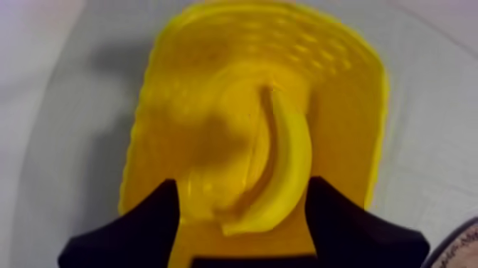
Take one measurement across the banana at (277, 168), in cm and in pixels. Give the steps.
True size ≈ 14.0 cm
Endpoints: (254, 232), (298, 111)
Apparent size = √((298 - 254)² + (232 - 111)²) = 129 px
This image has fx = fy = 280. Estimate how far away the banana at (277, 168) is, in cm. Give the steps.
Depth = focal length × true size / apparent size = 280 × 14.0 / 129 = 30.4 cm
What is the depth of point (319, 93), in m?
0.285
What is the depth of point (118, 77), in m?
0.323
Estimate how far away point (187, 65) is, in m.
0.258
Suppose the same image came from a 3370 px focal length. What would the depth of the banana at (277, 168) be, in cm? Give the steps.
Depth = focal length × true size / apparent size = 3370 × 14.0 / 129 = 365.7 cm
